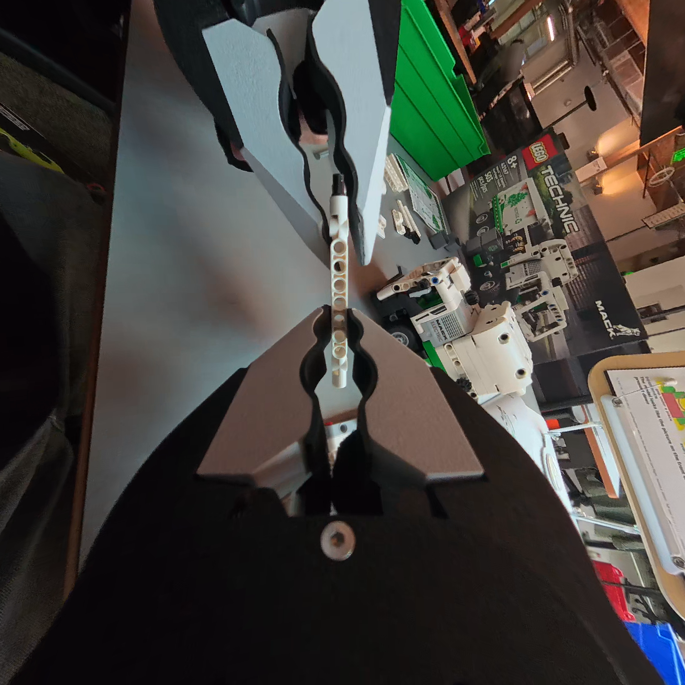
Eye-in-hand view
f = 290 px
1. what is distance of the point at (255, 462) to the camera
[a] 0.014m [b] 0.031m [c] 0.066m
[c] 0.066m
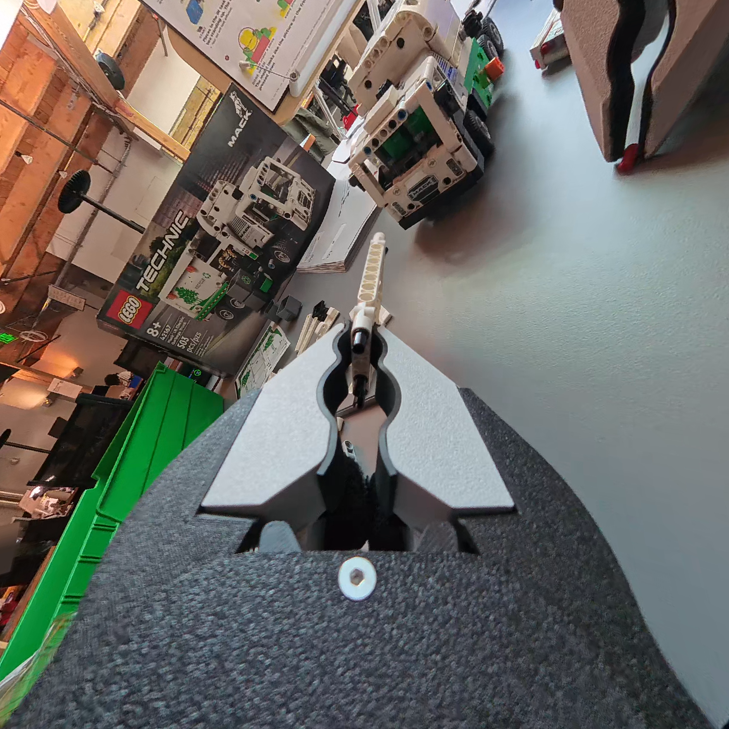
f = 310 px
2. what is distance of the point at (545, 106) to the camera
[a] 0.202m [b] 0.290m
[a] 0.202m
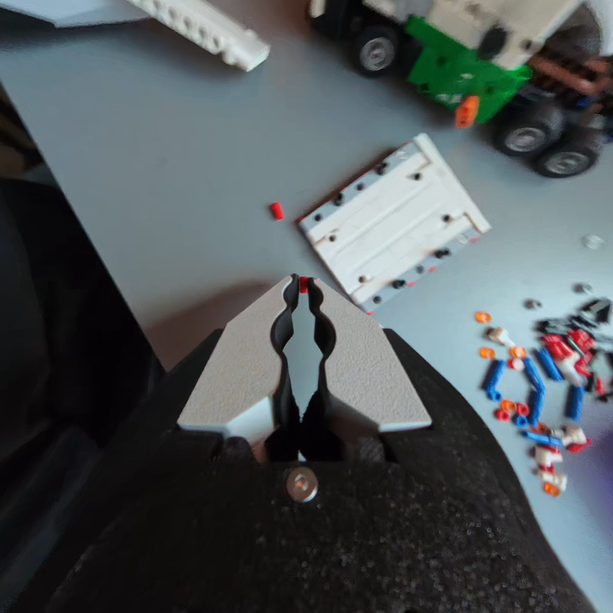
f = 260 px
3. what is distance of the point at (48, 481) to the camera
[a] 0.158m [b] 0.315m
[a] 0.158m
